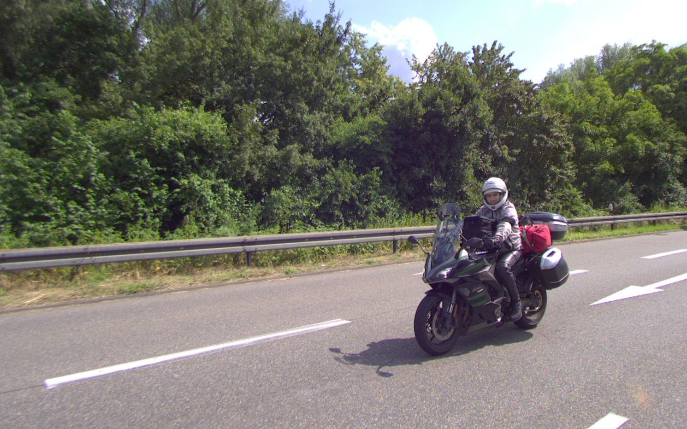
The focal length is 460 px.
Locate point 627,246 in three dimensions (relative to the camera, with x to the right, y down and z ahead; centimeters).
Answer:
(863, 94, 1345)

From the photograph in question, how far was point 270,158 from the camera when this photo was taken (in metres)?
14.5

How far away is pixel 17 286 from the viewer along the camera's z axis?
7836mm

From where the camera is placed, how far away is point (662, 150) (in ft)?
94.6

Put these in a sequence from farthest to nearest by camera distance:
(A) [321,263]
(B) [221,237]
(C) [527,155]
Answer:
(C) [527,155], (A) [321,263], (B) [221,237]

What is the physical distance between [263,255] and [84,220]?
4.15 metres

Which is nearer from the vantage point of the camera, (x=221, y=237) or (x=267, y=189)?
(x=221, y=237)

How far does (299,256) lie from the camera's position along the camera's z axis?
10790 millimetres

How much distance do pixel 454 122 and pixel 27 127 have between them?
51.0 ft

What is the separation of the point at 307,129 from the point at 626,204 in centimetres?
2109

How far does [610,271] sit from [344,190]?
8139 millimetres

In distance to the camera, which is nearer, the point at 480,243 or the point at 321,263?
the point at 480,243

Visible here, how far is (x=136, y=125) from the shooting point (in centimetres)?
1256

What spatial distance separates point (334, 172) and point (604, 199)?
2157cm

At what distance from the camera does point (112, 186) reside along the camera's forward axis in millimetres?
11670

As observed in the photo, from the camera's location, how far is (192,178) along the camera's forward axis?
12.2 metres

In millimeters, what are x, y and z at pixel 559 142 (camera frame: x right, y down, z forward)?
(10286, -3309, 21082)

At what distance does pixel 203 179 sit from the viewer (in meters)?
13.1

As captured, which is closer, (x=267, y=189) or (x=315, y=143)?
(x=267, y=189)

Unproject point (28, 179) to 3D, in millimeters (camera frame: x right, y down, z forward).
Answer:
(-6951, -751, 10556)

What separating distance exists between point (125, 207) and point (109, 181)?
94 cm

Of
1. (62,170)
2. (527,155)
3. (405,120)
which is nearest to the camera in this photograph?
(62,170)

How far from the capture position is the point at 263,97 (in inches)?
634
